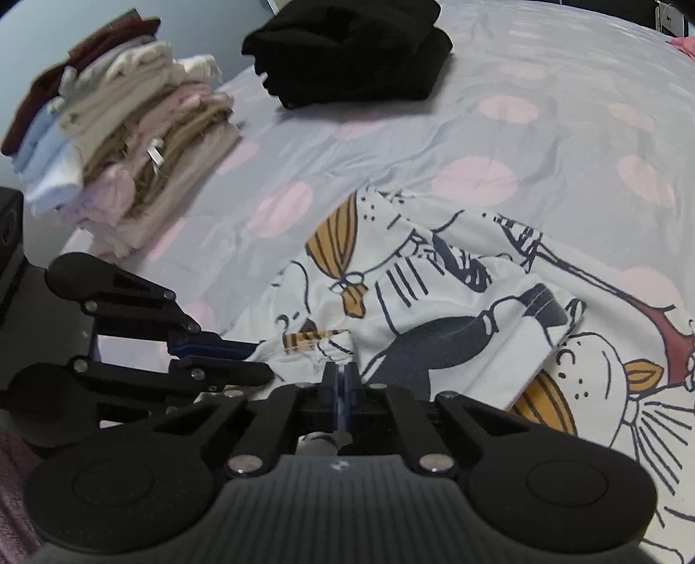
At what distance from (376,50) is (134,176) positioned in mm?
320

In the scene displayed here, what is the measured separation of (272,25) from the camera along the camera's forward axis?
1.018ft

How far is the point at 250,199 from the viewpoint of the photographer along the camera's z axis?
345 millimetres

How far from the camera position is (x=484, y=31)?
0.509m

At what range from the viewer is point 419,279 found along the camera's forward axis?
7.40 inches

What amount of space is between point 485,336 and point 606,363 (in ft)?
0.277

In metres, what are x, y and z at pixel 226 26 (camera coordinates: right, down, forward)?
(-0.685, -1.589, 1.361)

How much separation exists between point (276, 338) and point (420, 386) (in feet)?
0.301

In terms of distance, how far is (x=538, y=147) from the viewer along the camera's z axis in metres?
0.254

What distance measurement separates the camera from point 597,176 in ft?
0.702

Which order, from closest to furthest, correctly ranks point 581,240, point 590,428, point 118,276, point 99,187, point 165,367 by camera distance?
point 590,428, point 118,276, point 581,240, point 165,367, point 99,187

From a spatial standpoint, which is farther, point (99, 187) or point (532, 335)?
point (99, 187)

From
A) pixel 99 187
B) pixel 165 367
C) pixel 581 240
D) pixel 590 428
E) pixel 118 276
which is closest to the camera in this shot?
pixel 590 428

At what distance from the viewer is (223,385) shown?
0.166 meters

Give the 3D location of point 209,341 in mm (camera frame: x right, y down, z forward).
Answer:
(-77, 28, 177)

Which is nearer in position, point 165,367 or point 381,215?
point 381,215

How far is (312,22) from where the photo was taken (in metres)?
0.283

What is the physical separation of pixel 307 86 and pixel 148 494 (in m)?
0.475

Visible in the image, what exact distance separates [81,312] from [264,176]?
27.8 centimetres

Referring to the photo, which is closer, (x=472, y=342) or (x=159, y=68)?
(x=472, y=342)

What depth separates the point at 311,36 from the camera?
29.4 cm

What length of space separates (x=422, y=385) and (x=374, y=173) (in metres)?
0.213

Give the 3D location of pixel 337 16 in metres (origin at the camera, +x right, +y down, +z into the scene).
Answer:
(-0.005, -0.306, 0.264)
